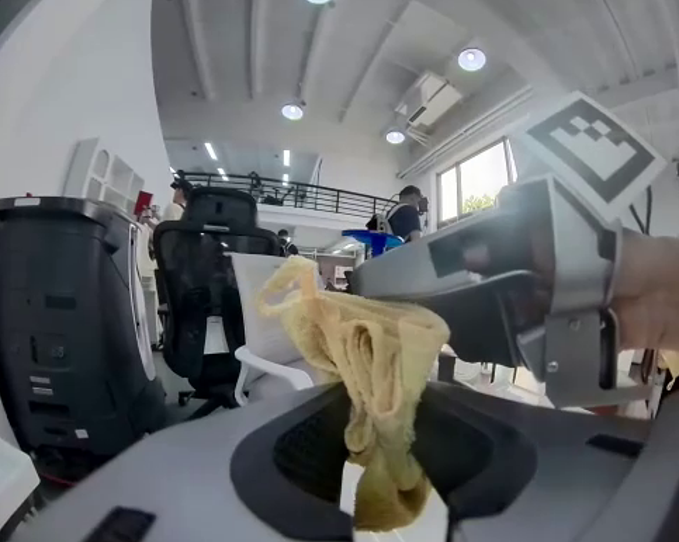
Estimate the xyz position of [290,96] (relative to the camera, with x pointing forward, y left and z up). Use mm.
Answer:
(5084, 1532, 4900)

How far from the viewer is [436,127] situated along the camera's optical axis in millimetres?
4996

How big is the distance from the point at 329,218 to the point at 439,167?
3.605 m

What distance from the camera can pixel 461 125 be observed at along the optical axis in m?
4.089

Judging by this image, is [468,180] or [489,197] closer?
[489,197]

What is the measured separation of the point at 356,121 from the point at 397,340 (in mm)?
7144

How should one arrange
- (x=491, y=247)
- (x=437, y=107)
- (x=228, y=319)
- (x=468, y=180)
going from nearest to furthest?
1. (x=491, y=247)
2. (x=228, y=319)
3. (x=437, y=107)
4. (x=468, y=180)

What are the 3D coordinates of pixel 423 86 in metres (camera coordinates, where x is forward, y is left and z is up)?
(3.606, -1.690, 4.126)

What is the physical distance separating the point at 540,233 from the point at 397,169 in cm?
750.1

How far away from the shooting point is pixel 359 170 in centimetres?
627.8

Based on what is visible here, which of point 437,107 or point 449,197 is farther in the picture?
point 449,197

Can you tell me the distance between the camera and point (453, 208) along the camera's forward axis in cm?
542.7

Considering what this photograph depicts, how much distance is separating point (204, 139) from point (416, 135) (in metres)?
6.029

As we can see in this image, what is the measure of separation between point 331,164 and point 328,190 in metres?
0.833

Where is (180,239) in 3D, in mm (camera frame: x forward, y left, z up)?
(742, 613, 123)

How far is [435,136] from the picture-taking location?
5.087m

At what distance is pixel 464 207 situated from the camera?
4996mm

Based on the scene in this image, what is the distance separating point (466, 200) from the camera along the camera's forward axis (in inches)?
195.15

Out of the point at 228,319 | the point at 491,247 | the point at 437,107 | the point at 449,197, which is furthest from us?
the point at 449,197

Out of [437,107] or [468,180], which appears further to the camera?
[468,180]

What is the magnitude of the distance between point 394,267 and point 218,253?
0.854 meters

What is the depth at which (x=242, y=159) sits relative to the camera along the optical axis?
6.089 metres

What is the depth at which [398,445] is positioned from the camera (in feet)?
0.239
